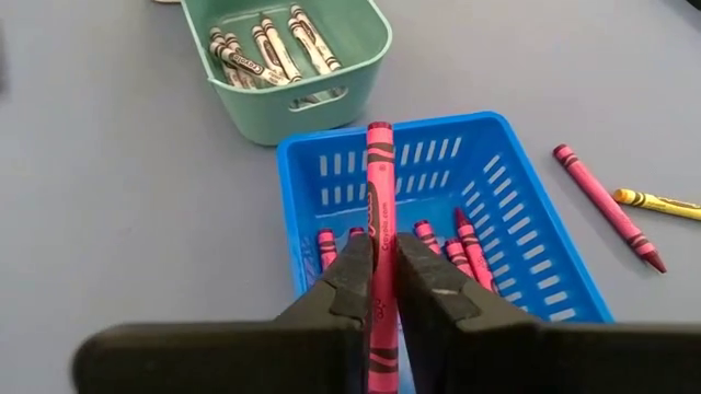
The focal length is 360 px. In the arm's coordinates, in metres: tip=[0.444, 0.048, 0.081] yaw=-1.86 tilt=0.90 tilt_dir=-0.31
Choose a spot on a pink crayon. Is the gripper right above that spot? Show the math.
Pink crayon: pixel (379, 192)
Going straight down, the gripper lands at: (366, 316)
Gap right in the picture ≈ -0.002 m
Gap up in the picture ≈ 0.013 m
Picture right, in the arm's axes = (cos(yaw), sin(yaw)) = (cos(-1.86), sin(-1.86)) = (-0.285, -0.958)
Picture up, in the arm's axes = (-sin(yaw), cos(yaw)) = (0.958, -0.285)
Move = gap right * picture right + gap up * picture up = -0.002 * (-0.285, -0.958) + 0.013 * (0.958, -0.285) = (0.013, -0.002) m
New position = tip + move = (0.444, 0.048) + (0.013, -0.002) = (0.457, 0.046) m
Length of the move = sqrt(0.013^2 + (-0.002)^2) = 0.013 m
Lined up (within 0.02 m)? 0.013 < 0.02, so yes
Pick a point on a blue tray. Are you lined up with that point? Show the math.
Blue tray: pixel (526, 236)
Going straight down, the gripper lands at: (366, 316)
Gap right in the picture ≈ 0.073 m
Gap up in the picture ≈ 0.028 m
Picture right, in the arm's axes = (cos(yaw), sin(yaw)) = (cos(-1.86), sin(-1.86)) = (-0.285, -0.958)
Picture up, in the arm's axes = (-sin(yaw), cos(yaw)) = (0.958, -0.285)
Move = gap right * picture right + gap up * picture up = 0.073 * (-0.285, -0.958) + 0.028 * (0.958, -0.285) = (0.006, -0.078) m
New position = tip + move = (0.444, 0.048) + (0.006, -0.078) = (0.450, -0.030) m
Length of the move = sqrt(0.006^2 + (-0.078)^2) = 0.078 m
Lined up (within 0.02 m)? 0.078 >= 0.02, so no
